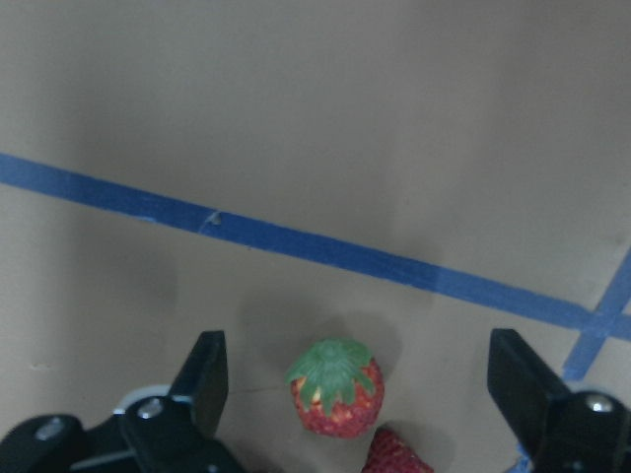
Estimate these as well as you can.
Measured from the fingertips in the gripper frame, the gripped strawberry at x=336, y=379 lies 0.3 inches left, 0.1 inches down and 0.7 inches back.
